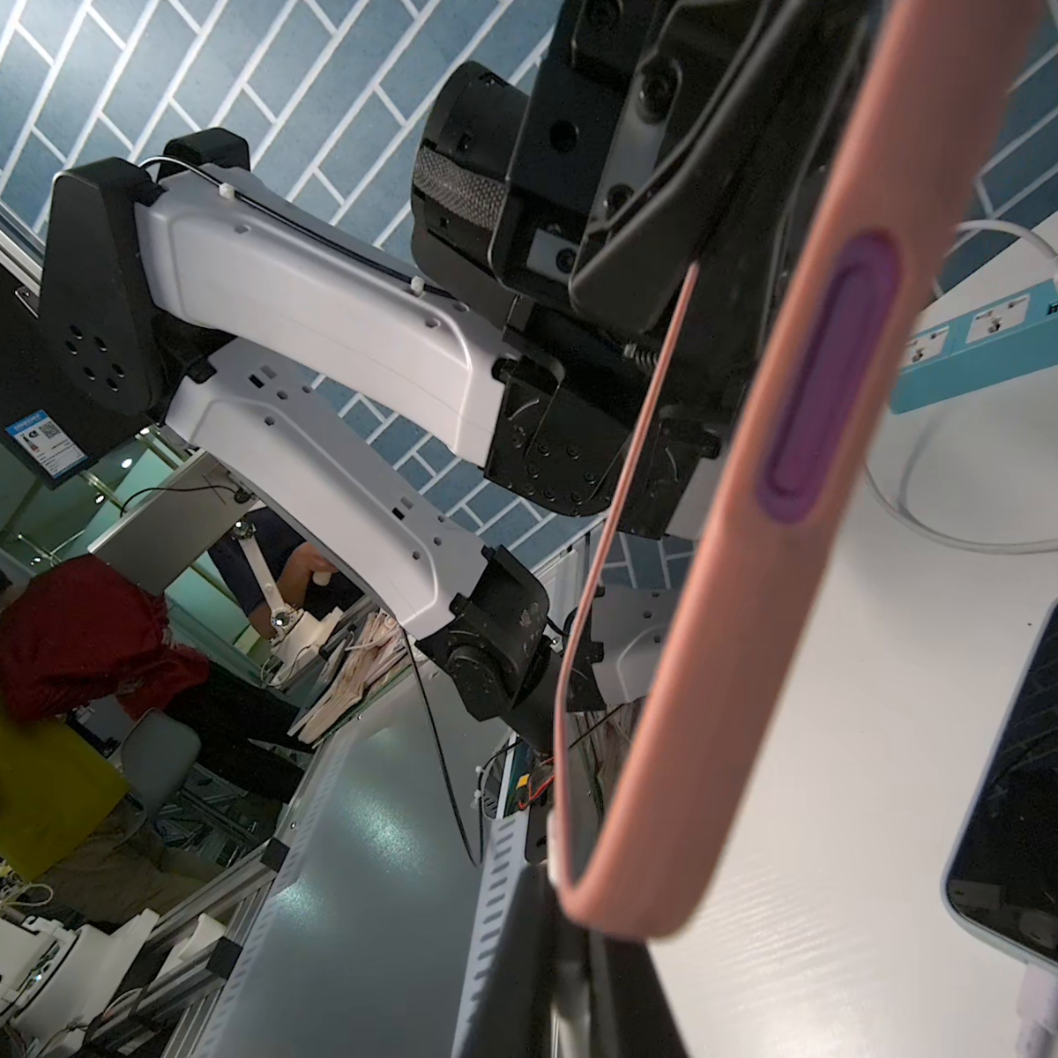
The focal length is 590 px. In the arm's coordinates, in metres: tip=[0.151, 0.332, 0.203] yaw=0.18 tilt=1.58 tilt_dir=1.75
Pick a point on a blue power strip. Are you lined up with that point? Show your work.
Blue power strip: at (1025, 332)
Going straight down, the gripper lands: below the image
Gap right in the image ≈ 0.250 m
Gap up in the image ≈ 0.328 m
Image right, in the arm's axes = (cos(yaw), sin(yaw)) = (cos(0.18), sin(0.18)) = (0.984, 0.179)
Image up, in the arm's axes = (-sin(yaw), cos(yaw)) = (-0.179, 0.984)
Move = gap right × image right + gap up × image up = 0.250 × (0.984, 0.179) + 0.328 × (-0.179, 0.984) = (0.187, 0.368) m
Target = tip + move = (0.151, 0.332) + (0.187, 0.368) = (0.338, 0.700) m
Length of the move = √(0.187² + 0.368²) = 0.413 m
Lined up (within 0.02 m)? 0.413 ≥ 0.02, so no
